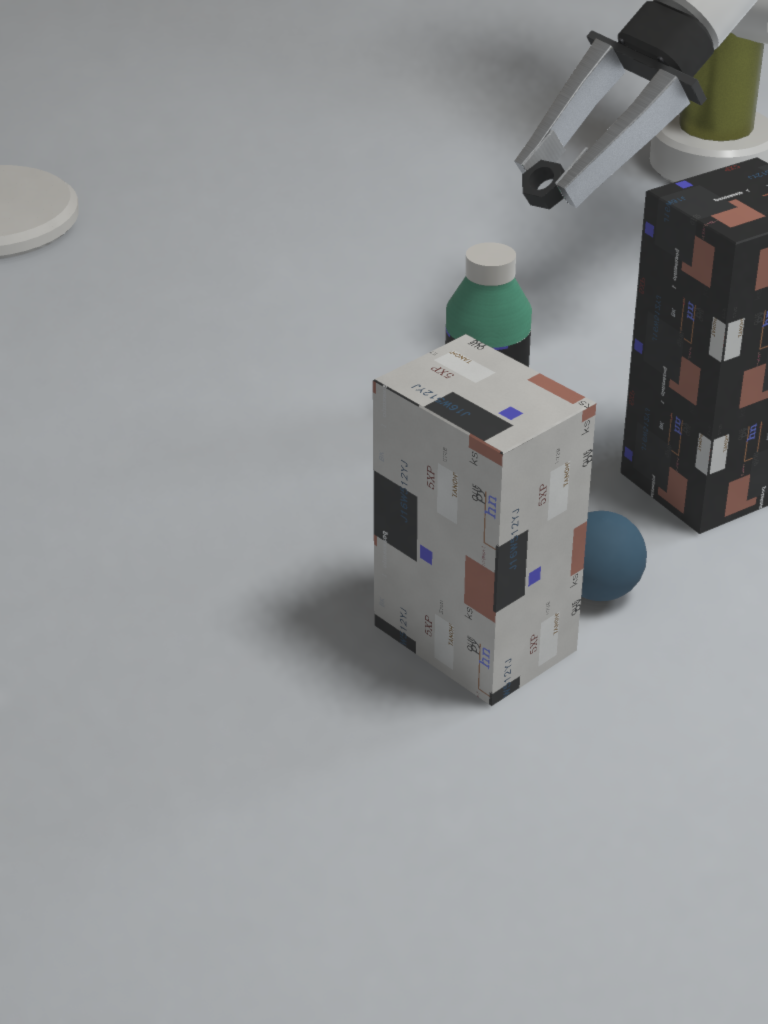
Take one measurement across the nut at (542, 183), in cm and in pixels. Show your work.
True size ~ 3.0 cm
Opposite edges: (542, 207), (543, 160)
Size in pixels = sqrt((543 - 542)**2 + (207 - 160)**2) = 47 px
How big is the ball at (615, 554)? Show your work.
True size ~ 4.7 cm
Opposite edges: (612, 599), (618, 514)
Size in pixels = sqrt((618 - 612)**2 + (599 - 514)**2) = 85 px
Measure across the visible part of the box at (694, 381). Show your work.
True size ~ 20.3 cm
Opposite edges: (694, 176), (694, 529)
Size in pixels = 529 - 176 = 353 px
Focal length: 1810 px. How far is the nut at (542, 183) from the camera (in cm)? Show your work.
Depth = focal length * true size / size in pixels = 1810 * 3.0 / 47 = 115.5 cm
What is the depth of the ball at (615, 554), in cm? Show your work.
Depth = focal length * true size / size in pixels = 1810 * 4.7 / 85 = 100.1 cm
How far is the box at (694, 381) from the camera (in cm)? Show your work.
Depth = focal length * true size / size in pixels = 1810 * 20.3 / 353 = 104.1 cm
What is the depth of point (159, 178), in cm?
143.7
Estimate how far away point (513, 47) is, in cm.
165.7
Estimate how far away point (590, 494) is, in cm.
108.6
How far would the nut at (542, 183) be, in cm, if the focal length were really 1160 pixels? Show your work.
Depth = focal length * true size / size in pixels = 1160 * 3.0 / 47 = 74.0 cm
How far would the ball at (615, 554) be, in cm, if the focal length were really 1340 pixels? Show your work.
Depth = focal length * true size / size in pixels = 1340 * 4.7 / 85 = 74.1 cm
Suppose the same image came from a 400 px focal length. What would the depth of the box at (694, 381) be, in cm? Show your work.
Depth = focal length * true size / size in pixels = 400 * 20.3 / 353 = 23.0 cm
